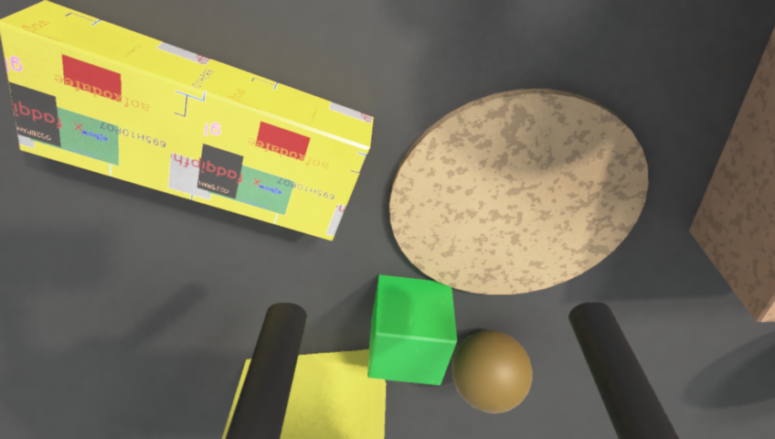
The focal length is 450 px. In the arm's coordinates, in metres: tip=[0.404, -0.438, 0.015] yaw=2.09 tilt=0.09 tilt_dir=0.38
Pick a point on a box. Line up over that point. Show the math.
Box: pixel (179, 121)
Spot straight below the gripper: (427, 182)
Gap right in the picture ≈ -0.080 m
Gap up in the picture ≈ 0.036 m
Picture right, in the arm's axes = (cos(yaw), sin(yaw)) = (cos(2.09), sin(2.09)) = (-0.496, 0.868)
Picture up, in the arm's axes = (-sin(yaw), cos(yaw)) = (-0.868, -0.496)
Move = gap right · picture right + gap up · picture up = -0.080 · (-0.496, 0.868) + 0.036 · (-0.868, -0.496) = (0.008, -0.087) m
New position = tip + move = (0.404, -0.438) + (0.008, -0.087) = (0.412, -0.525) m
Distance to move = √(0.008² + (-0.087)²) = 0.087 m
Lined up before the move (within 0.02 m)? 0.087 ≥ 0.02, so no
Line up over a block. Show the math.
Block: pixel (411, 330)
Spot straight below the gripper: (427, 182)
Gap right in the picture ≈ -0.006 m
Gap up in the picture ≈ -0.059 m
Picture right, in the arm's axes = (cos(yaw), sin(yaw)) = (cos(2.09), sin(2.09)) = (-0.496, 0.868)
Picture up, in the arm's axes = (-sin(yaw), cos(yaw)) = (-0.868, -0.496)
Move = gap right · picture right + gap up · picture up = -0.006 · (-0.496, 0.868) + (-0.059) · (-0.868, -0.496) = (0.054, 0.024) m
New position = tip + move = (0.404, -0.438) + (0.054, 0.024) = (0.458, -0.414) m
Distance to move = √(0.054² + 0.024²) = 0.059 m
Lined up before the move (within 0.02 m)? 0.059 ≥ 0.02, so no
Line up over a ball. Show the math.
Ball: pixel (492, 371)
Spot straight below the gripper: (427, 182)
Gap right in the picture ≈ 0.032 m
Gap up in the picture ≈ -0.090 m
Picture right, in the arm's axes = (cos(yaw), sin(yaw)) = (cos(2.09), sin(2.09)) = (-0.496, 0.868)
Picture up, in the arm's axes = (-sin(yaw), cos(yaw)) = (-0.868, -0.496)
Move = gap right · picture right + gap up · picture up = 0.032 · (-0.496, 0.868) + (-0.090) · (-0.868, -0.496) = (0.062, 0.072) m
New position = tip + move = (0.404, -0.438) + (0.062, 0.072) = (0.466, -0.366) m
Distance to move = √(0.062² + 0.072²) = 0.095 m
Lined up before the move (within 0.02 m)? 0.095 ≥ 0.02, so no
